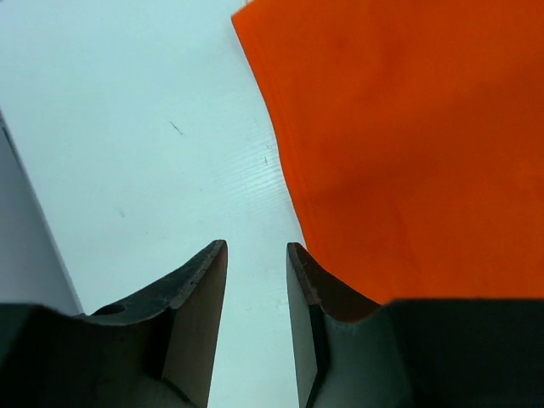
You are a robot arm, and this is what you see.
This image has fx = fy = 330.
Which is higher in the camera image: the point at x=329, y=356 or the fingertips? the fingertips
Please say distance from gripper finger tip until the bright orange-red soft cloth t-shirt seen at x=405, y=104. 17.1 cm
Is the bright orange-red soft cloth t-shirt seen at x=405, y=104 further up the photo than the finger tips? yes
